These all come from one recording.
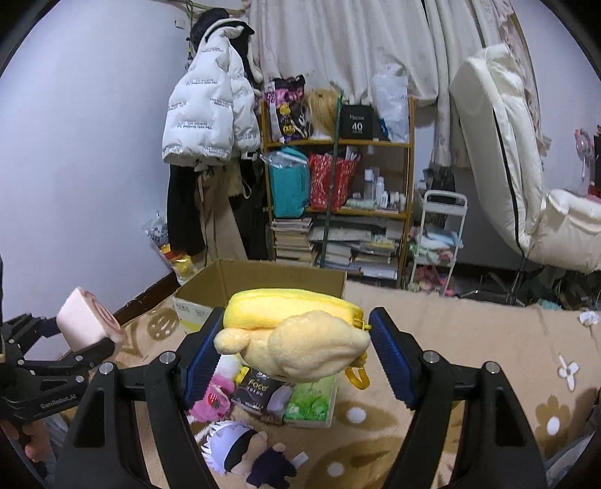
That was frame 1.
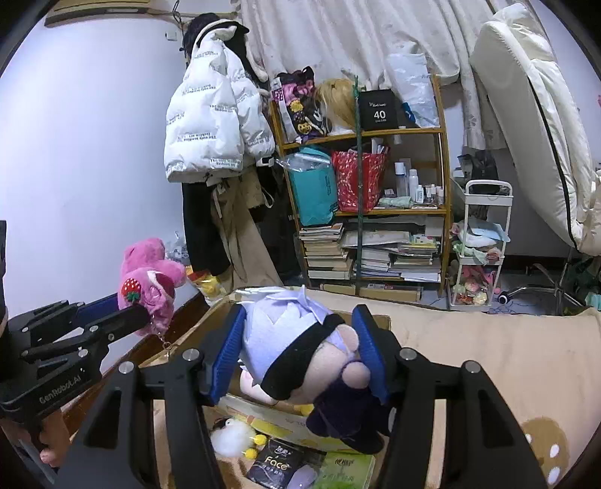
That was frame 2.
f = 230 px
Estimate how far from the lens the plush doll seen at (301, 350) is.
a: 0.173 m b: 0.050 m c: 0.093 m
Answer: c
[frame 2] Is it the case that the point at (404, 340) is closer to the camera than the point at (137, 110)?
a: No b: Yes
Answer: b
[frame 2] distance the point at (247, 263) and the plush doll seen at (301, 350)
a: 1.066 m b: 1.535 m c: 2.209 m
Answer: a
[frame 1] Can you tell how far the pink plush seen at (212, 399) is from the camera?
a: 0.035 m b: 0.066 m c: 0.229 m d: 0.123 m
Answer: c
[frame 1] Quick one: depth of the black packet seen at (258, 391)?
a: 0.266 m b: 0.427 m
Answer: a
